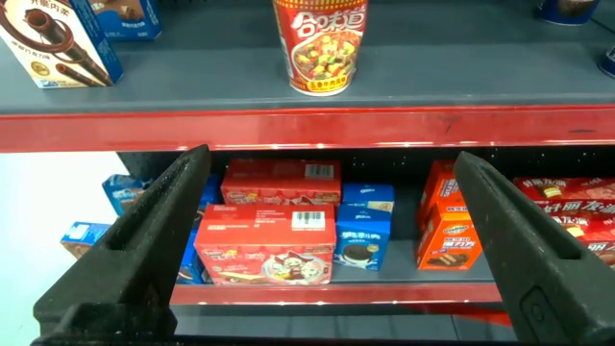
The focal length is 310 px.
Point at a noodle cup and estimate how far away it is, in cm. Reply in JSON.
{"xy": [321, 24], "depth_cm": 26.7}
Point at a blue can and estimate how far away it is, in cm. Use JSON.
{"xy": [562, 14], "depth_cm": 43.0}
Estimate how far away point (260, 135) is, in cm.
32.3
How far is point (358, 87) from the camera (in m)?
0.33
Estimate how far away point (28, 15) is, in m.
0.29
